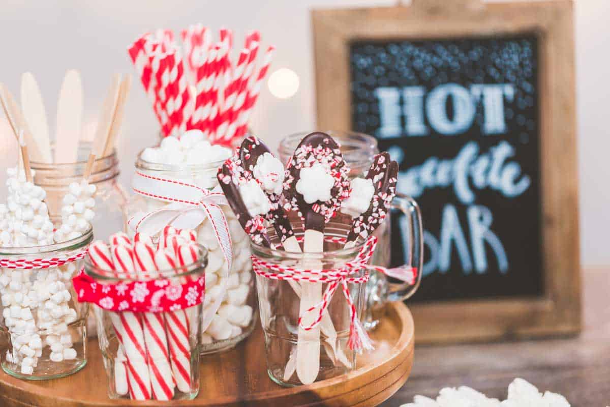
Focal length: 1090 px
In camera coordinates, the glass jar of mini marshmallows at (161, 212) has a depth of 74.9 cm.
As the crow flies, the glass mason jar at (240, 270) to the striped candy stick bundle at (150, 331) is 10.8 cm.
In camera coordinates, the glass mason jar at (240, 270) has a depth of 77.9 cm.
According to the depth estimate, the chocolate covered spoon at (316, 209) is 70.2 cm from the camera.
